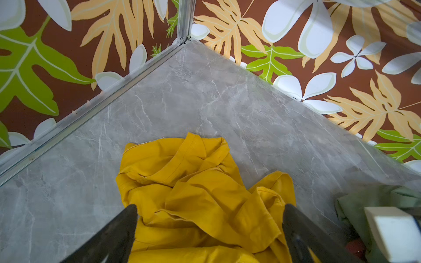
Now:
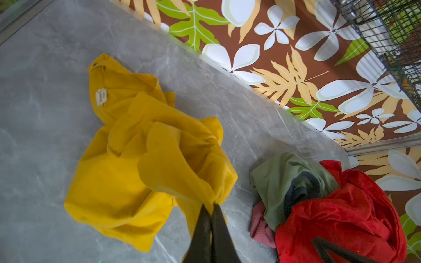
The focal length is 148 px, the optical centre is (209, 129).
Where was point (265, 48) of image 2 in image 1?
[343, 75]
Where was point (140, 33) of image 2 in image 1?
[227, 67]
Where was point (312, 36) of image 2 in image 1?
[405, 58]
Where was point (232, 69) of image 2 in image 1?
[303, 98]
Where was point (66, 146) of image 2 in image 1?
[177, 132]
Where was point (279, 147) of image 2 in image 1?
[371, 184]
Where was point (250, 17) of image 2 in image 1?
[326, 49]
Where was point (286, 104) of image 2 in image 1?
[372, 138]
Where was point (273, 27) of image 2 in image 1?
[352, 54]
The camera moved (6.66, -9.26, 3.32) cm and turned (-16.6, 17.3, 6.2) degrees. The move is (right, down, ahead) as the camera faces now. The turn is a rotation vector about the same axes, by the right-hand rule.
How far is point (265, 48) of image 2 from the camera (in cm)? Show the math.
Same point in image 1: (343, 75)
Lens distortion: small, but non-square pixels can throw off triangulation
Estimated depth ≈ 41.4 cm
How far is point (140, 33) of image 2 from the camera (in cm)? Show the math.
Same point in image 1: (227, 67)
Lens distortion: small, but non-square pixels can throw off triangulation
Estimated depth ≈ 36.2 cm
